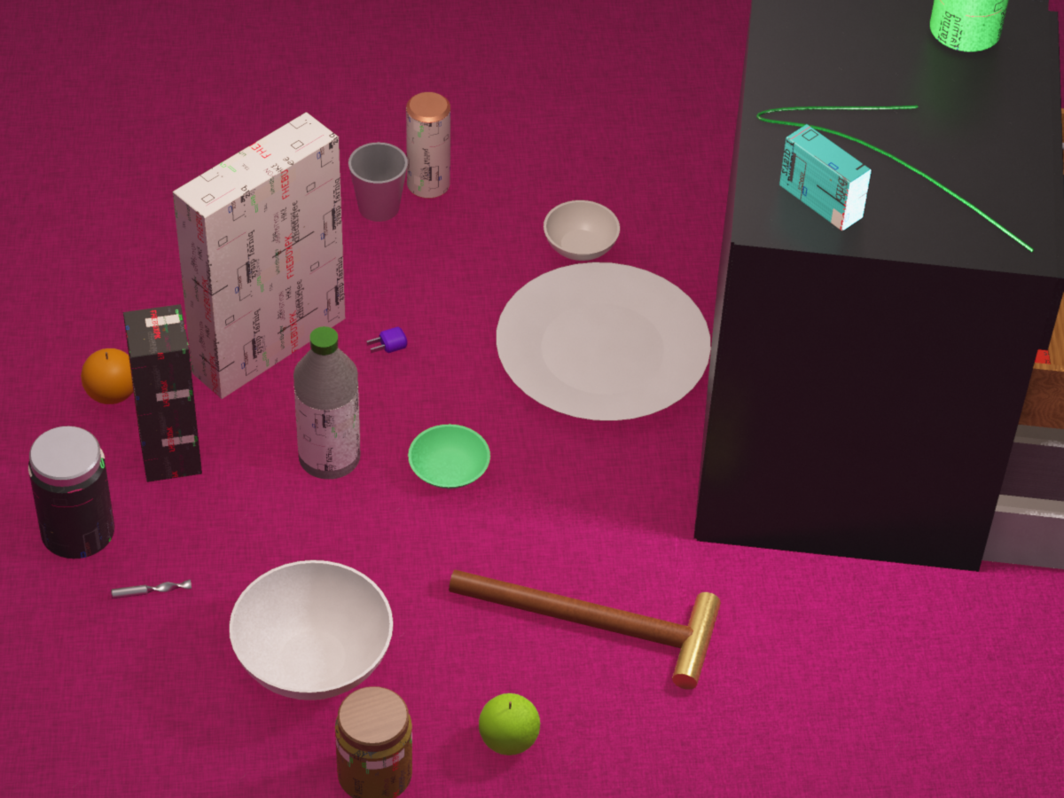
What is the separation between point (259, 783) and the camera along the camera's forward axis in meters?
2.56

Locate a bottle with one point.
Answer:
(327, 408)

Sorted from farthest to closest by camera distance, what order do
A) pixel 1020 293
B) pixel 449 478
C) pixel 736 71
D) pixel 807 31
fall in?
pixel 736 71 > pixel 449 478 > pixel 807 31 > pixel 1020 293

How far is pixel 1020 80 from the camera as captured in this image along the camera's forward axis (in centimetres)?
260.3

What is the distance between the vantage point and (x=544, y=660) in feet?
8.75

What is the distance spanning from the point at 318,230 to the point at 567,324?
33.1cm

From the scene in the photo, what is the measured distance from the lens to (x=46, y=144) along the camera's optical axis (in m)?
3.16

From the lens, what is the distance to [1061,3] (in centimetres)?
340.4

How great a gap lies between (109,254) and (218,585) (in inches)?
20.54

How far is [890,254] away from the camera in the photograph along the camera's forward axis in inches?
95.72

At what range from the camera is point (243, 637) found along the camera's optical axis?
8.641ft

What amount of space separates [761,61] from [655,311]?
46.4 centimetres

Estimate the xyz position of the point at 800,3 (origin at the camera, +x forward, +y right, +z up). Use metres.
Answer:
(2.673, 0.283, 0.417)

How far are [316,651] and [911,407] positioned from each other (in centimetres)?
66.7

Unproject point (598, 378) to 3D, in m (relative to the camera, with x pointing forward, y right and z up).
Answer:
(2.927, 0.076, 0.024)

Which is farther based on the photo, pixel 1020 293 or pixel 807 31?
pixel 807 31

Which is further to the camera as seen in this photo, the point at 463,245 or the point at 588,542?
the point at 463,245

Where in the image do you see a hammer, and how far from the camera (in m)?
[606, 618], 2.677 m

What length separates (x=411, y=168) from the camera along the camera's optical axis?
10.131ft
